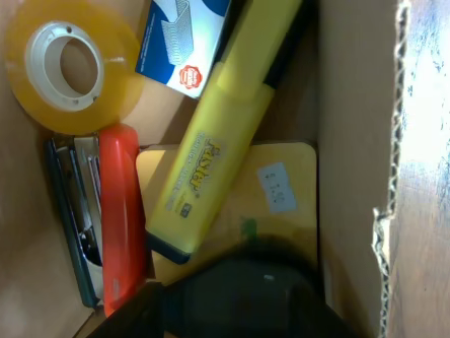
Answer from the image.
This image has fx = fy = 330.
If the image were rotated 180 degrees, which side would the tape roll be on, right or left?
(1) left (2) right
Answer:
(2) right
If one arm comes in from the left edge of the photo and another from the right, which arm is nearer to the tape roll, left or right?
(1) left (2) right
Answer:
(1) left
